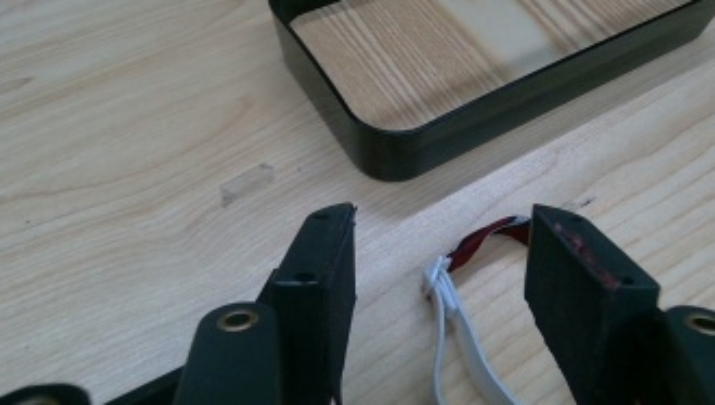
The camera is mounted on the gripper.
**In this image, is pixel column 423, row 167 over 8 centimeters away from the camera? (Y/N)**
Y

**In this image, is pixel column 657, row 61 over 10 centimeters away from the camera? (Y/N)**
Y

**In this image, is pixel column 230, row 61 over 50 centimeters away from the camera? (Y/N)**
N

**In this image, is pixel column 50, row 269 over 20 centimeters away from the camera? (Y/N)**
N

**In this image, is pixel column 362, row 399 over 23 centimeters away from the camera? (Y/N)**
N

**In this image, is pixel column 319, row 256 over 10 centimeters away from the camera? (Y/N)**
N

